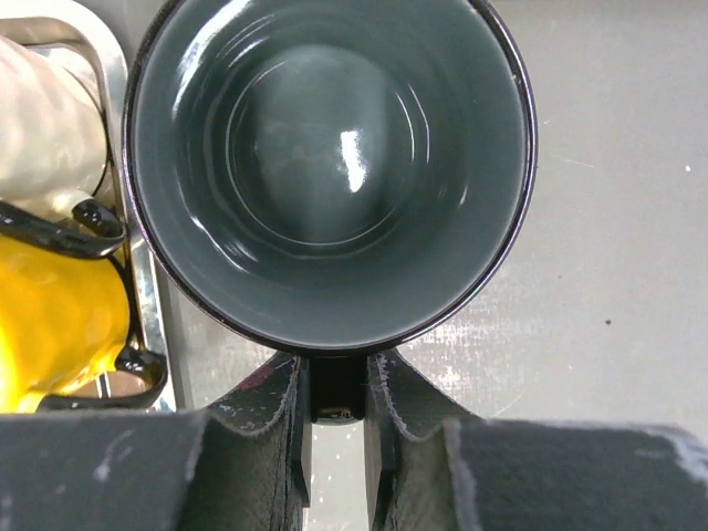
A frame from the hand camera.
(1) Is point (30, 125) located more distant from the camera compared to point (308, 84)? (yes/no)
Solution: yes
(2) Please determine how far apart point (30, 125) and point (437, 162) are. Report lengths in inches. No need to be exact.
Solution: 6 inches
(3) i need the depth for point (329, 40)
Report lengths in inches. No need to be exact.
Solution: 5 inches
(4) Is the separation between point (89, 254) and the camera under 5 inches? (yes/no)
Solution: no
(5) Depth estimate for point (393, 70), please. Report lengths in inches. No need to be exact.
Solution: 5 inches
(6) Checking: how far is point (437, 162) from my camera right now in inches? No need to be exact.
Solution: 5 inches
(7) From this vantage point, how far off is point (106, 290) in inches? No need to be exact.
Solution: 8 inches
